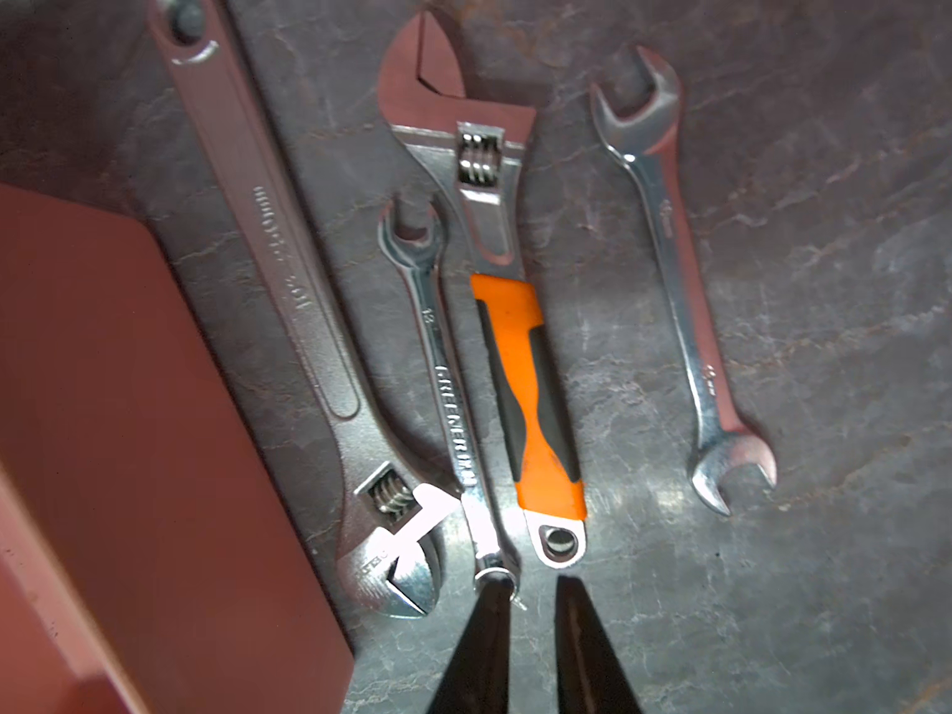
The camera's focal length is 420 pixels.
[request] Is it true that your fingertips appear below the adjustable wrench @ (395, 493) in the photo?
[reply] Yes
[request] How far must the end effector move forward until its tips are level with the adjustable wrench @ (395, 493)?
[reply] About 7.4 centimetres
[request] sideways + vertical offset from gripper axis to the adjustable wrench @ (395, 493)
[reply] 5.7 centimetres to the left, 3.7 centimetres down
